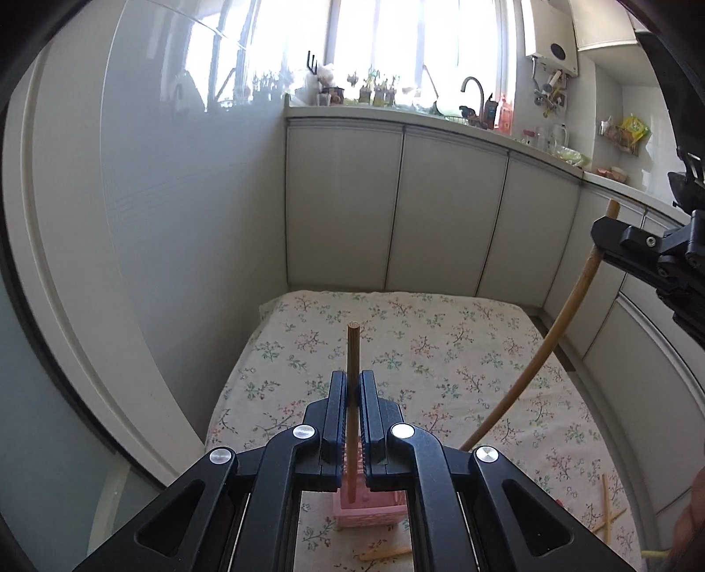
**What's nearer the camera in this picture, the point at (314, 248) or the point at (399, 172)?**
The nearer one is the point at (399, 172).

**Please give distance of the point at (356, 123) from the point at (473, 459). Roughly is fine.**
It's about 97 cm.

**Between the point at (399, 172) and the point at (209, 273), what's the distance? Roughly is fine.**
Roughly 70 cm in a straight line.

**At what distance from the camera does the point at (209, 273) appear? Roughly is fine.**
The depth is 49 cm.

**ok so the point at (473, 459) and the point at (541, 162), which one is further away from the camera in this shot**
I'd go with the point at (541, 162).

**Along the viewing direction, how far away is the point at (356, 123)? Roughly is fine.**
It's about 76 cm away.

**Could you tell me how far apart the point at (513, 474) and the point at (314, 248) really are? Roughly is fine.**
My estimate is 103 cm.

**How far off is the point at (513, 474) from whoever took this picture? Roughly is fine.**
5 cm, roughly.

